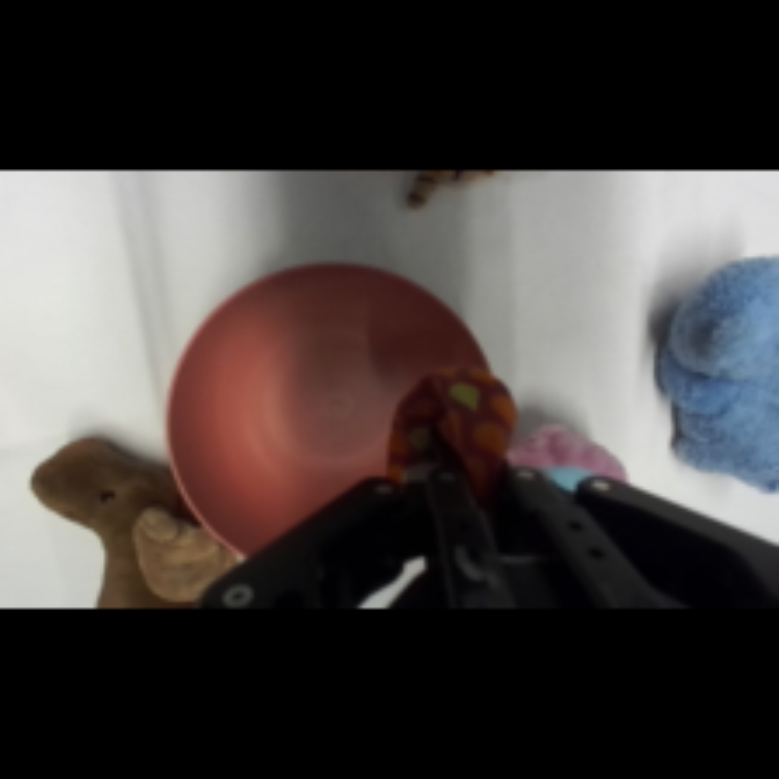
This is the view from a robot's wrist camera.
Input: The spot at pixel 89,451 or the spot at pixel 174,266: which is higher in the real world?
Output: The spot at pixel 89,451 is higher.
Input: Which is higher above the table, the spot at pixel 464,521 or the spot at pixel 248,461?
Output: It's the spot at pixel 464,521.
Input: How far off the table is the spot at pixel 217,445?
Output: Its height is 34 millimeters.
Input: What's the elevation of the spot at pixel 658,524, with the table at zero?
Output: Its height is 191 millimeters.
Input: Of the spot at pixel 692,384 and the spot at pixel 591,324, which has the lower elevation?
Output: The spot at pixel 591,324 is lower.
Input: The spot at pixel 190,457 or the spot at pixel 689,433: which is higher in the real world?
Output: It's the spot at pixel 190,457.
